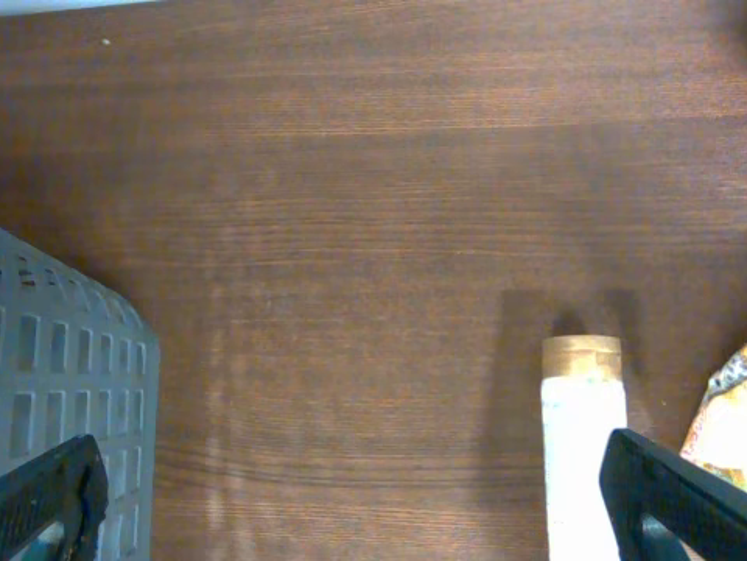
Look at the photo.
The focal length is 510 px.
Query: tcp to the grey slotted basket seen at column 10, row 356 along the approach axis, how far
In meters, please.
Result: 0.112 meters along the approach axis.
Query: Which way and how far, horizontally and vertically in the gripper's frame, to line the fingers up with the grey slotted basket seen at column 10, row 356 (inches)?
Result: It's 6.0 inches to the left and 2.1 inches down.
